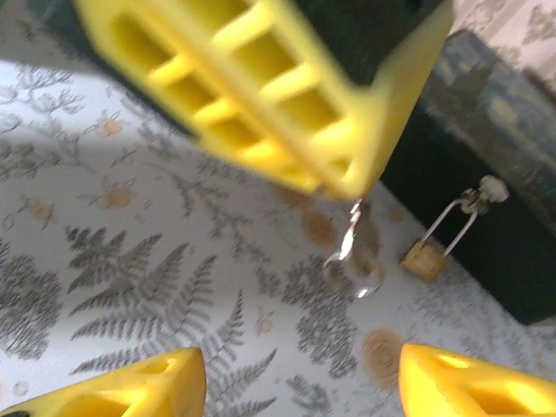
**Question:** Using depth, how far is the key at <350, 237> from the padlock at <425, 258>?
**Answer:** roughly 6.3 cm

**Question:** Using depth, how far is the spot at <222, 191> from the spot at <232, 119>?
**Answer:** roughly 21.7 cm

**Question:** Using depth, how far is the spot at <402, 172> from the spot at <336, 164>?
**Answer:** roughly 28.4 cm

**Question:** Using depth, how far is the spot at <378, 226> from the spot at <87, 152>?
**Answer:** roughly 22.8 cm

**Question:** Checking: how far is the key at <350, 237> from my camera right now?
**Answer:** The key at <350, 237> sits about 30.6 cm away.

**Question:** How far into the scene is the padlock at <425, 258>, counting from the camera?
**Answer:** 30.8 cm or so.

